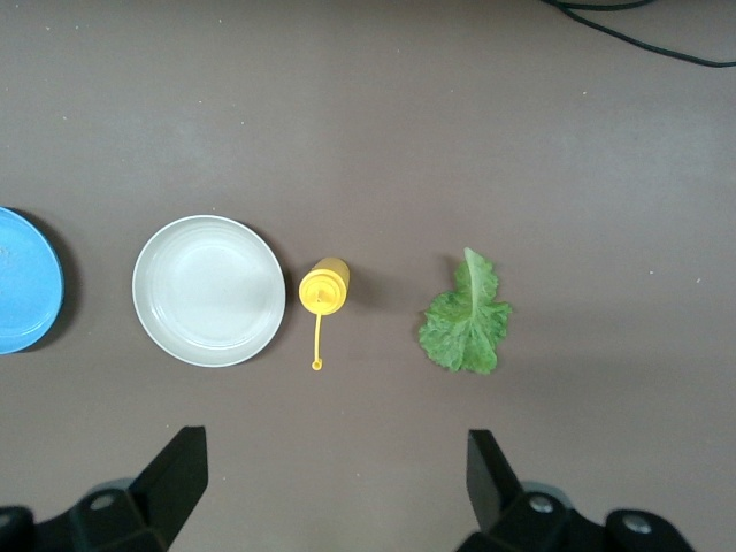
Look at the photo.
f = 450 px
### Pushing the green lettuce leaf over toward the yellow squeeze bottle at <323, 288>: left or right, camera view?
Left.

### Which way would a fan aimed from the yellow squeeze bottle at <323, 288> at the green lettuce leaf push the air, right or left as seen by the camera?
Right.

